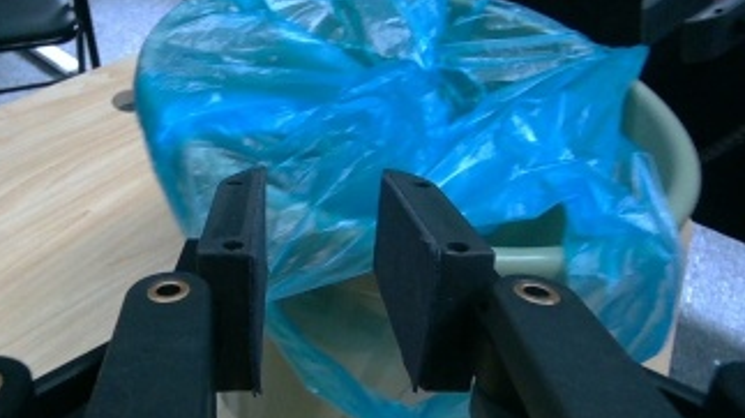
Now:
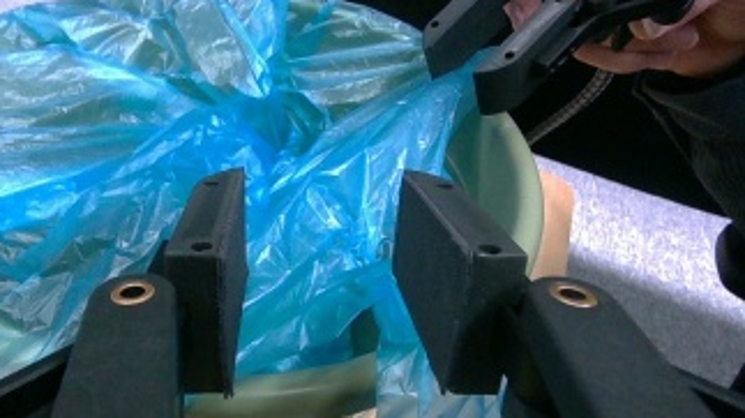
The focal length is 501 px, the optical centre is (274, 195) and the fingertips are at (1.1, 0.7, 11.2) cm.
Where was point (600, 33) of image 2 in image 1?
out of view
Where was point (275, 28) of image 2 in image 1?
[437, 15]
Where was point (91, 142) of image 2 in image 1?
[299, 81]
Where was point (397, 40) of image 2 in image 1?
[547, 34]
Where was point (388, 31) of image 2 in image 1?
[538, 26]
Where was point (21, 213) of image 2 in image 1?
[264, 121]
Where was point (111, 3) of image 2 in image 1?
out of view
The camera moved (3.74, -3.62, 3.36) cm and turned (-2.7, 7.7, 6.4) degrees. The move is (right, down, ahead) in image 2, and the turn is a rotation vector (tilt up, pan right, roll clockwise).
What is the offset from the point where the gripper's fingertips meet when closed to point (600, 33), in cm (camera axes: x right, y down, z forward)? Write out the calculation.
Match in image 1: out of view, so can't triangulate
Depth: about 17.5 cm
Right of the camera = (x - centre x) * depth / focal length = (600 - 274) * 17.5 / 501 = 11.4 cm
Down from the camera = (y - centre y) * depth / focal length = (33 - 195) * 17.5 / 501 = -5.7 cm
From the fingertips = (right, down, depth) - fingertips = (11.4, -5.7, 17.5) - (1.1, 0.7, 11.2) = (10.3, -6.4, 6.3) cm
Between the fingers? no
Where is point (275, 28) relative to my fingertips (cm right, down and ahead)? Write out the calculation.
Match in image 1: (437, 15)
Lens distortion: small
With the camera's turn undone = (437, 15) rotated by (2.7, -7.7, -6.4) degrees = (346, -19)
Parallax in x = 346 - 275 = 71 px
Pixels from centre = 346 - 274 = 72 px
Depth = (focal length * move right - pixels from centre * move ahead) / parallax = (501 * 3.74 - 72 * 3.36) / 71 = (1873.74 - 241.92) / 71 = 1631.82 / 71 = 23.0 cm
Right of the camera = (x - centre x) * depth / focal length = (275 - 274) * 23.0 / 501 = 0.0 cm
Down from the camera = (y - centre y) * depth / focal length = (28 - 195) * 23.0 / 501 = -7.7 cm
From the fingertips = (right, down, depth) - fingertips = (0.0, -7.7, 23.0) - (1.1, 0.7, 11.2) = (-1.1, -8.4, 11.8) cm
Between the fingers? no
